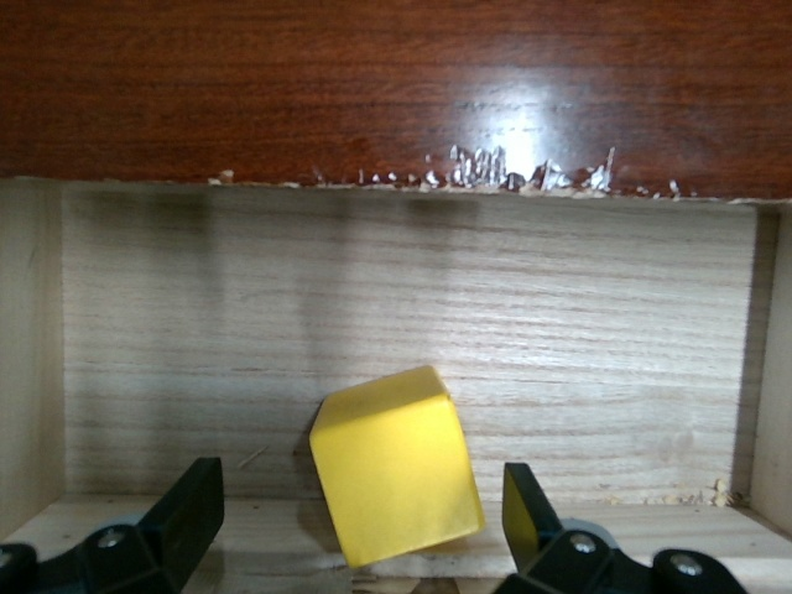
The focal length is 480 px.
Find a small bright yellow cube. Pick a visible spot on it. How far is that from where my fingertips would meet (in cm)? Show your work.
Where the fingertips would meet: pixel (367, 473), depth: about 16.4 cm
Small bright yellow cube: pixel (389, 448), depth: about 15.5 cm
Ahead = object depth - fingertip depth = 15.5 - 16.4 = -0.9 cm
Right of the fingertips: about 0.8 cm
Down from the fingertips: about -1.1 cm
Total distance = sqrt(ahead^2 + right^2 + down^2) = sqrt((-0.9)^2 + 0.8^2 + (-1.1)^2) = 1.6 cm
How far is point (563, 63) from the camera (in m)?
0.12
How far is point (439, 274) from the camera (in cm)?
20.7
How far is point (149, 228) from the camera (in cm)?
20.0
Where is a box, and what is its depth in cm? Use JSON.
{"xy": [606, 339], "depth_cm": 21.3}
